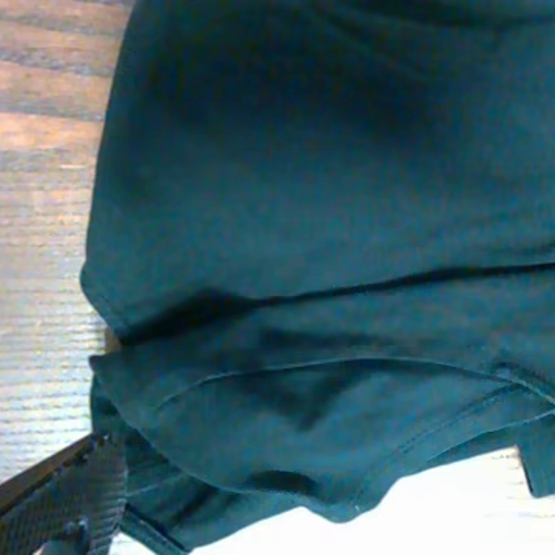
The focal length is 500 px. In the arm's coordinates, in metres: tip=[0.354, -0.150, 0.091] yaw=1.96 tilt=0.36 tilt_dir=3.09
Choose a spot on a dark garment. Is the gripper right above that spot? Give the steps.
Dark garment: pixel (458, 245)
Spot straight below the gripper: (294, 338)
Error right in the picture ≈ 0.063 m
Error up in the picture ≈ 0.033 m
Picture right, in the arm's axes = (cos(yaw), sin(yaw)) = (cos(1.96), sin(1.96)) = (-0.379, 0.925)
Picture up, in the arm's axes = (-sin(yaw), cos(yaw)) = (-0.925, -0.379)
Move = error right × picture right + error up × picture up = 0.063 × (-0.379, 0.925) + 0.033 × (-0.925, -0.379) = (-0.054, 0.046) m
New position = tip + move = (0.354, -0.150) + (-0.054, 0.046) = (0.300, -0.104) m
Length of the move = √((-0.054)² + 0.046²) = 0.071 m
Lined up (within 0.02 m)? 0.071 ≥ 0.02, so no
